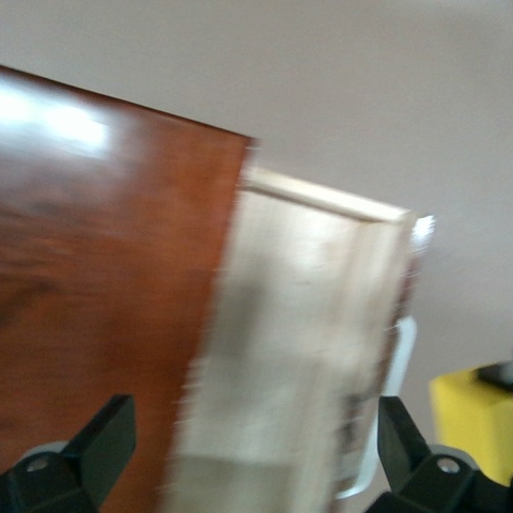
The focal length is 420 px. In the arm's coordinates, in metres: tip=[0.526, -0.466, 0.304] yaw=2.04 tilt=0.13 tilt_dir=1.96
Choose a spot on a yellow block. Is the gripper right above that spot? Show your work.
Yellow block: at (506, 433)
Going straight down, the gripper lands at: (242, 312)
Gap right in the picture ≈ 0.147 m
Gap up in the picture ≈ -0.049 m
Picture right, in the arm's axes = (cos(yaw), sin(yaw)) = (cos(2.04), sin(2.04)) = (-0.452, 0.892)
Picture up, in the arm's axes = (-sin(yaw), cos(yaw)) = (-0.892, -0.452)
Move = gap right × picture right + gap up × picture up = 0.147 × (-0.452, 0.892) + (-0.049) × (-0.892, -0.452) = (-0.023, 0.153) m
Target = tip + move = (0.526, -0.466) + (-0.023, 0.153) = (0.503, -0.313) m
Distance to move = √((-0.023)² + 0.153²) = 0.155 m
Lined up (within 0.02 m)? 0.155 ≥ 0.02, so no
